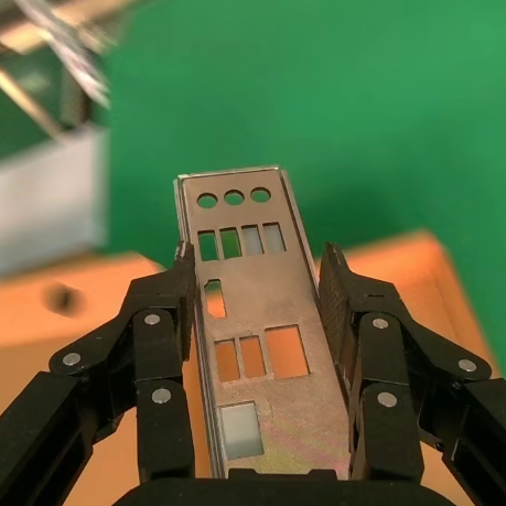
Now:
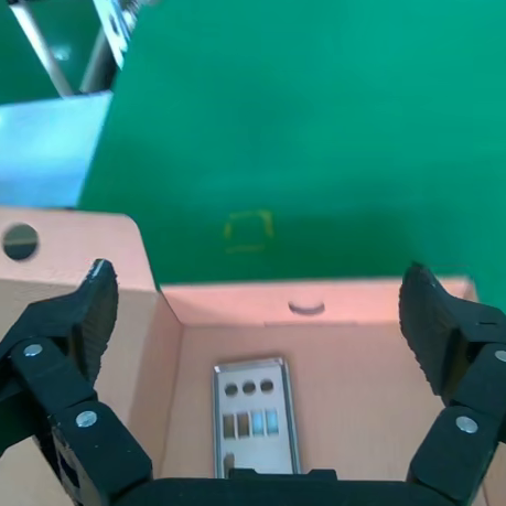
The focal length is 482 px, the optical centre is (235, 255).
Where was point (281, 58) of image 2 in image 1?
[243, 60]
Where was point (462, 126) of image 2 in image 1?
[421, 84]
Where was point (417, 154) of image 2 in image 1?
[385, 123]
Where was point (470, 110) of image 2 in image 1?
[425, 67]
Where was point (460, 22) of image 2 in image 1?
out of view
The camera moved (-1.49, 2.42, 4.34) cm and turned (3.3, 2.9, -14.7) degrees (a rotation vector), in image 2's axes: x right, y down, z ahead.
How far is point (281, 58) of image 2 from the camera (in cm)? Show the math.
In image 1: (243, 60)
Lens distortion: small
Without the rotation = (243, 60) rotated by (-3.3, -2.9, 14.7) degrees = (264, 97)
Disparity in y = 97 - 58 = 39 px
Pixels from centre = 97 - 255 = -158 px
Depth = (focal length * move down - pixels from centre * move ahead) / disparity = (482 * 2.42 - (-158) * 4.34) / 39 = (1166.44 - (-685.72)) / 39 = 1852.16 / 39 = 47.5 cm
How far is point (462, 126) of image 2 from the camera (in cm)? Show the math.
In image 1: (421, 84)
Lens distortion: small
Without the rotation = (421, 84) rotated by (-3.3, -2.9, 14.7) degrees = (423, 165)
Disparity in x = 423 - 462 = -39 px
Pixels from centre = 423 - 235 = 188 px
Depth = (focal length * move right - pixels from centre * move ahead) / disparity = (482 * (-1.49) - 188 * 4.34) / (-39) = (-718.18 - 815.92) / (-39) = -1534.1 / (-39) = 39.3 cm
